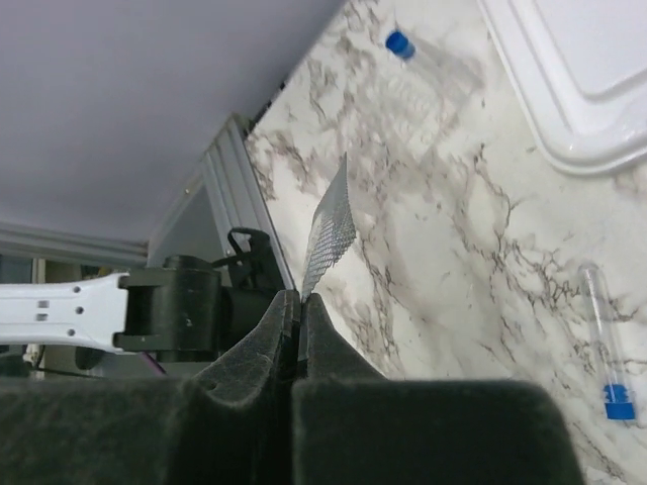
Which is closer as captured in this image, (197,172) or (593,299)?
(593,299)

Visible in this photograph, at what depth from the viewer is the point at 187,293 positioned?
35.3 cm

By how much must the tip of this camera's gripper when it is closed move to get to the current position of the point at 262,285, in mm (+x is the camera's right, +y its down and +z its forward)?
(-59, 26, 319)

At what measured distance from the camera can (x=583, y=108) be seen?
261mm

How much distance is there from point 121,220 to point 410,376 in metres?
0.528

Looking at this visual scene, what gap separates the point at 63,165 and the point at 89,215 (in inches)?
3.97

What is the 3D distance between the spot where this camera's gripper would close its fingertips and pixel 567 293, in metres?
0.190

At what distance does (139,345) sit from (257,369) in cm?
29.3

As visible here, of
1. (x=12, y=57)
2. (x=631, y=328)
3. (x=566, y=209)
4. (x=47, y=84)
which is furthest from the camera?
(x=47, y=84)

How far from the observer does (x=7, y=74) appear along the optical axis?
45.3cm

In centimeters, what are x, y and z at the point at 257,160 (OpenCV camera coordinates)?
(-8.1, -10.0, 53.3)

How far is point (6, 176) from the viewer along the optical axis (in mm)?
546

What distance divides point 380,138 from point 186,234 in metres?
0.355

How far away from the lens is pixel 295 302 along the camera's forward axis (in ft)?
0.424

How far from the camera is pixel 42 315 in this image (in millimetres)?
345

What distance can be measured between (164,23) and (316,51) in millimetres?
166

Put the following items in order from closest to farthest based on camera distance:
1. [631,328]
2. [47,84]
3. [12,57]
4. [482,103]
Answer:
[631,328] → [482,103] → [12,57] → [47,84]

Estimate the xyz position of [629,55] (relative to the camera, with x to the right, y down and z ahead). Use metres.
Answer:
(0.173, -0.106, 0.247)

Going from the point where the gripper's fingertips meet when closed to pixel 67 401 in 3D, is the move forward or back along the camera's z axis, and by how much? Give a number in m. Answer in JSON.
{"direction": "back", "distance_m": 0.117}

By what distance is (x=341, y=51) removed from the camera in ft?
1.483

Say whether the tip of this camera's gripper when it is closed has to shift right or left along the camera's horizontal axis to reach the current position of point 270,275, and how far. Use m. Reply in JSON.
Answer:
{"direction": "left", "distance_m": 0.050}

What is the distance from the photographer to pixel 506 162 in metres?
0.302

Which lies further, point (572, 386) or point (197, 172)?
point (197, 172)

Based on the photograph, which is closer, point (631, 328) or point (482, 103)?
point (631, 328)

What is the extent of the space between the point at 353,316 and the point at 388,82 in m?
0.212

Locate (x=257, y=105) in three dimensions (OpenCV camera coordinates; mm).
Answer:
(-90, -185, 592)

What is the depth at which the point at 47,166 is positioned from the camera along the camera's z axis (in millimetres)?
553
